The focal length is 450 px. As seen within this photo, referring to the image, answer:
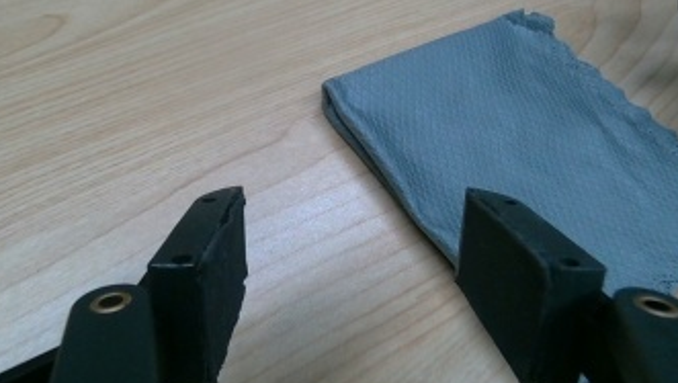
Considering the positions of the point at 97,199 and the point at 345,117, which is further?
the point at 345,117

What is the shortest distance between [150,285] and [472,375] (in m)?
0.096

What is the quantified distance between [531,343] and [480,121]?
0.121 metres

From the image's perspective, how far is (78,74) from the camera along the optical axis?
15.9 centimetres

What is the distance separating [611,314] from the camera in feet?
0.218

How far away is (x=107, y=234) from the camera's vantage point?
0.128 m

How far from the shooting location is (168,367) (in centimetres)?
7.1

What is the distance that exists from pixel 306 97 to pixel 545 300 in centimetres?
12.3

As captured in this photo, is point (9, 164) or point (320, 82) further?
point (320, 82)

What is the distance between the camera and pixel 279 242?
137 mm

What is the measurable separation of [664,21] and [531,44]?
9.1 centimetres

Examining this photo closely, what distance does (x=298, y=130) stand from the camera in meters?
0.162

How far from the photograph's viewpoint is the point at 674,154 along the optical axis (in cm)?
18.9

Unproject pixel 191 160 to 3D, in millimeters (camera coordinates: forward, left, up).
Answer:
(147, 50, 10)

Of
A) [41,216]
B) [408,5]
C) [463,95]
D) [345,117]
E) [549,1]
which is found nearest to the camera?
[41,216]

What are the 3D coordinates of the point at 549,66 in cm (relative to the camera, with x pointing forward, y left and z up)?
(20.7, -9.5, 5.6)

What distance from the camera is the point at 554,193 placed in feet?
0.548

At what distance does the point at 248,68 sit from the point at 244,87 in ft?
0.034

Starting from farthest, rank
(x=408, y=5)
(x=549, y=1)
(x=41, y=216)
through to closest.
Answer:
(x=549, y=1), (x=408, y=5), (x=41, y=216)

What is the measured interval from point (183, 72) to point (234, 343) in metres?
0.105

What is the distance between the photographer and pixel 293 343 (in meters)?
0.122

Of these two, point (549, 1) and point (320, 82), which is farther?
point (549, 1)

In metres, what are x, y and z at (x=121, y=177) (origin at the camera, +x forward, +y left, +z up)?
(0.139, 0.070, 0.005)
